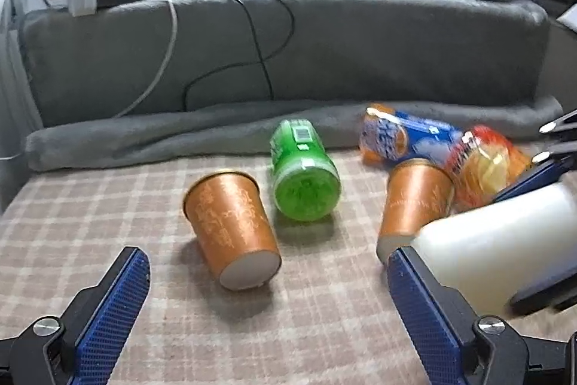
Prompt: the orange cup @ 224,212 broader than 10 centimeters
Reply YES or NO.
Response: NO.

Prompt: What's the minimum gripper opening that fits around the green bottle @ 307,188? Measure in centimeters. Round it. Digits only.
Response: 6

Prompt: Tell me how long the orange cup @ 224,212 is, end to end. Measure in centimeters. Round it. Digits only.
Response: 10

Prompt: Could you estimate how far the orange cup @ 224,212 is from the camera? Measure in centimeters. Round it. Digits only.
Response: 29

